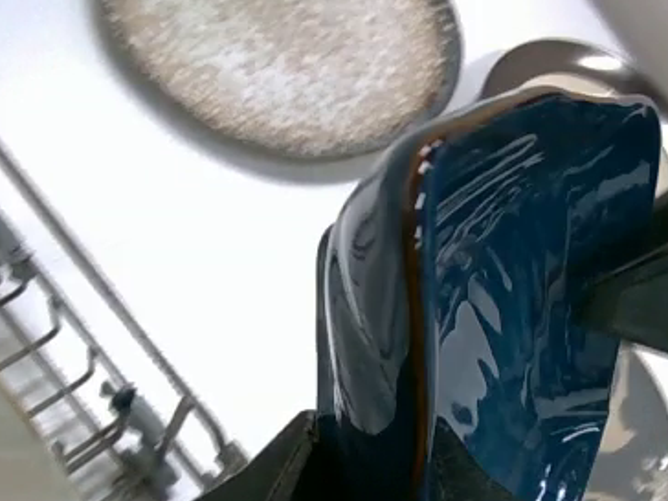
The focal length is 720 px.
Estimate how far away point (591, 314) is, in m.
0.19
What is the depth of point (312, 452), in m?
0.13
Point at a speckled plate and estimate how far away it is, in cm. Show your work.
Position in the image: (290, 17)
Endpoints: (105, 28), (457, 28)
Size in pixels = 457 - 105 = 352 px
Physical size ≈ 27.1 cm
Distance from the camera = focal length × physical size / size in pixels = 720 × 27.1 / 352 = 55.4 cm
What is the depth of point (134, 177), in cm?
45.5
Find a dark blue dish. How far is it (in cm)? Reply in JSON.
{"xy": [457, 256], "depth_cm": 15.2}
